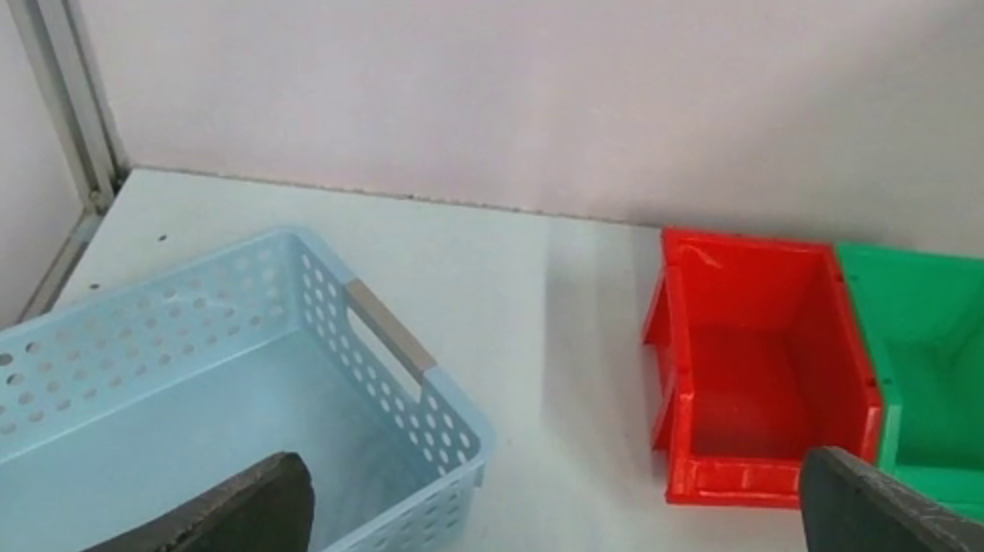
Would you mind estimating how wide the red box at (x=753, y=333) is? 12.8cm
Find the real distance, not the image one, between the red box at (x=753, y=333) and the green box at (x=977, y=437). 16.6cm
